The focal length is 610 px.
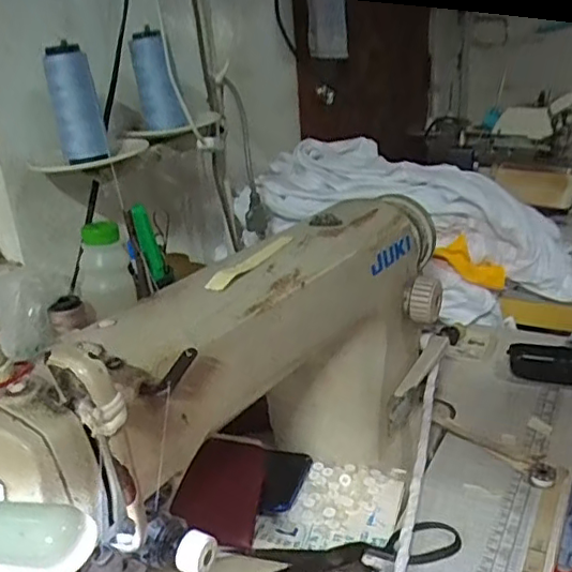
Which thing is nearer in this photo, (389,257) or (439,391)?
(389,257)

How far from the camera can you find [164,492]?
314 mm

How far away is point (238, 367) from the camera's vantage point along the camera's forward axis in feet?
1.14

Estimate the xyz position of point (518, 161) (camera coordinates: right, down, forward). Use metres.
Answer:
(0.562, -0.301, 1.478)

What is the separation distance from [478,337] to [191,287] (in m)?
0.51

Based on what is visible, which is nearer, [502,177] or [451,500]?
[451,500]

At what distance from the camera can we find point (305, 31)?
3.565ft

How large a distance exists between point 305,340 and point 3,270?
0.40 m

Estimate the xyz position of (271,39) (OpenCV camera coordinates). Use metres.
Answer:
(-0.022, -0.383, 0.950)

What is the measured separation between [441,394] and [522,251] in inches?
11.20

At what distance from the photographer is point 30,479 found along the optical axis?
9.58 inches

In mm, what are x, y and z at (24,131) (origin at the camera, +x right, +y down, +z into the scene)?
(-269, -159, 628)

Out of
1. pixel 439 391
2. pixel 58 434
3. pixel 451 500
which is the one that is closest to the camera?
pixel 58 434

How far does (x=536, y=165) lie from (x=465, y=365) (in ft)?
3.21

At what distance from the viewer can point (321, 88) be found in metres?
1.18

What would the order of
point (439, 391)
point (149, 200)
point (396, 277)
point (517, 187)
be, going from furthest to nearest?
1. point (517, 187)
2. point (149, 200)
3. point (439, 391)
4. point (396, 277)

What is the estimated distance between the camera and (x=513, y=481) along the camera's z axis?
1.708 ft

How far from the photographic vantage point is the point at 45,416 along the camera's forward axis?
25.4 cm

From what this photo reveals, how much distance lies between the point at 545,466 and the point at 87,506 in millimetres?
407

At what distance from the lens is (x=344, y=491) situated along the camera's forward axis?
51.3cm

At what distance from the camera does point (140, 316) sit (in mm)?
337

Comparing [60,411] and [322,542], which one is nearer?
[60,411]

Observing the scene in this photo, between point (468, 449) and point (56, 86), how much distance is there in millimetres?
530
